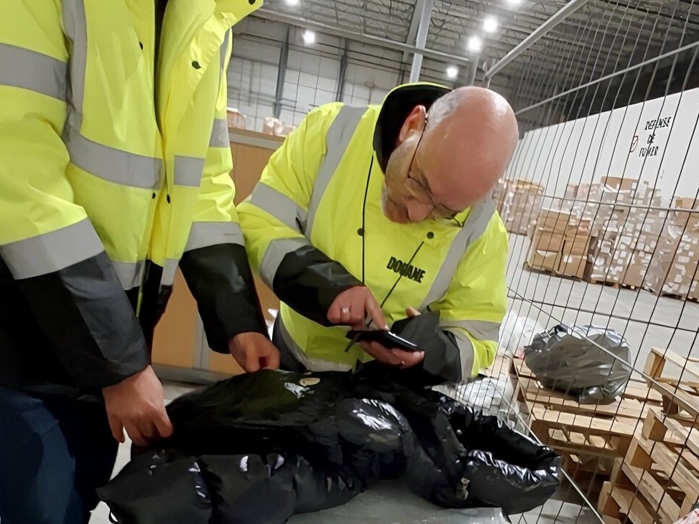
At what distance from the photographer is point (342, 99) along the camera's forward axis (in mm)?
11900

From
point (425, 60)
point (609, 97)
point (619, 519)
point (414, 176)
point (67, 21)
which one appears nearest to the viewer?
point (67, 21)

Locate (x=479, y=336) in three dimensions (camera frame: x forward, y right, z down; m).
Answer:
(1.06, 0.30, 0.17)

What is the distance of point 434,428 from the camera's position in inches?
32.6

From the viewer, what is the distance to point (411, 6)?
9.25 m

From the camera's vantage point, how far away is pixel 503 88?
8.93ft

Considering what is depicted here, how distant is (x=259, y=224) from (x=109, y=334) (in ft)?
1.52

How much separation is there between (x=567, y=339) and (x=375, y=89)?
1091 cm

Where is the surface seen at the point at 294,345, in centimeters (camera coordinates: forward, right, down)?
(119, -14, 22)

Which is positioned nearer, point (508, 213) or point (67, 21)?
point (67, 21)

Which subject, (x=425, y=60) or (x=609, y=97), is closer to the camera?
(x=609, y=97)

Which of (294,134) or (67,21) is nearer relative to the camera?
(67,21)

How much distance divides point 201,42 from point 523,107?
1.94m

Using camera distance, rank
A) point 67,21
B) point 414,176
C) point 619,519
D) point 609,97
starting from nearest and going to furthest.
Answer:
point 67,21 → point 414,176 → point 609,97 → point 619,519

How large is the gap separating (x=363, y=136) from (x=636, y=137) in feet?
6.51

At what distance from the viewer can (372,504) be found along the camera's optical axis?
80 centimetres

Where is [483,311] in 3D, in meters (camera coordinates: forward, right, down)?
(1.07, 0.31, 0.12)

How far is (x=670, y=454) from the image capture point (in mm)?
1846

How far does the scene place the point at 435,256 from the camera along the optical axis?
1032mm

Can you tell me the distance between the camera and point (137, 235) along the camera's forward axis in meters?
0.75

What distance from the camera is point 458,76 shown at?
3.29m

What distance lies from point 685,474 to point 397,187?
1.67 m

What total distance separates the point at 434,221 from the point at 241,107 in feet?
39.0
